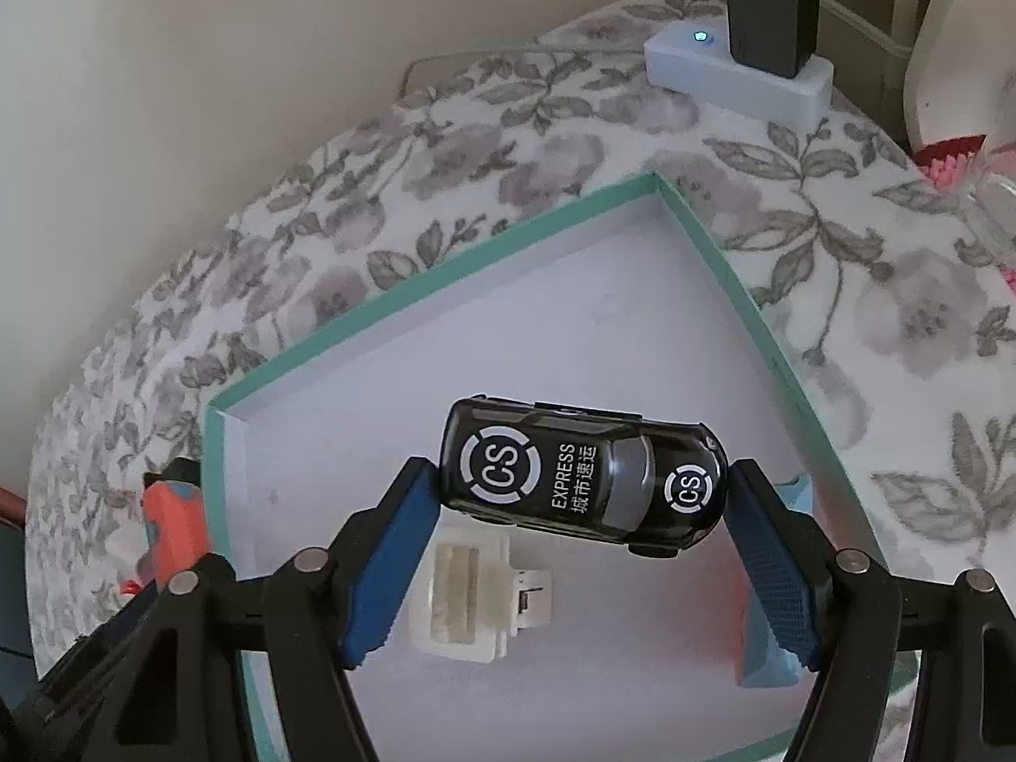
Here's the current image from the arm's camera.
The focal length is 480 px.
Q: 0.07 m wide hole, the black toy car pass or not
Format: JSON
A: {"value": true}
Q: Which sits in front relative to the camera, the black toy car or the white power strip? Format: JSON
A: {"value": "black toy car"}
